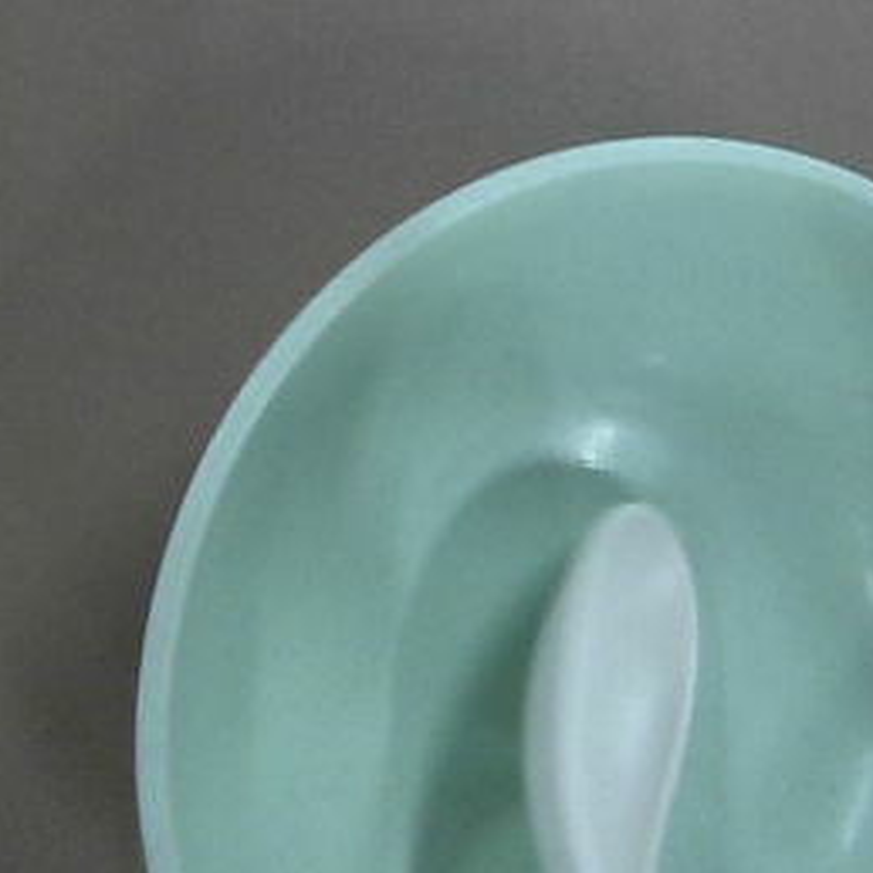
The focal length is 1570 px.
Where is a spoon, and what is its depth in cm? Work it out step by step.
Pixel: (614, 647)
Edges: (525, 767), (673, 778)
Size in pixels = sqrt((673 - 525)^2 + (778 - 767)^2) = 148 px
Physical size ≈ 2.0 cm
Distance from the camera = focal length * physical size / size in pixels = 1570 * 2.0 / 148 = 21.2 cm
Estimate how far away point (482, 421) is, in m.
0.22
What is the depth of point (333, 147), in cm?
24.0
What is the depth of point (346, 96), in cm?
24.2
